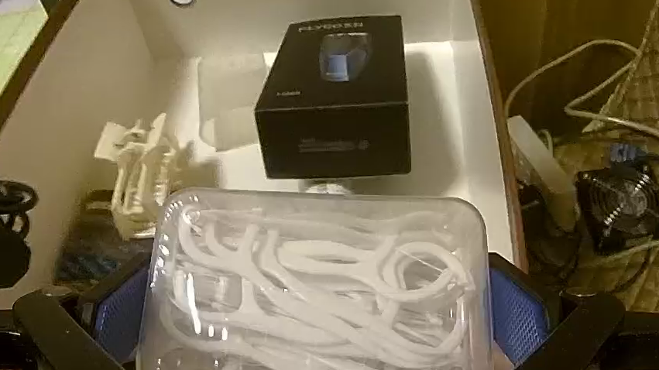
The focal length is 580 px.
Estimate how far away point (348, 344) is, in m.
0.115
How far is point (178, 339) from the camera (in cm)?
11.4
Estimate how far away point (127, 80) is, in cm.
41.2
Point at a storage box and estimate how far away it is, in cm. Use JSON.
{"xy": [334, 101], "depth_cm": 29.2}
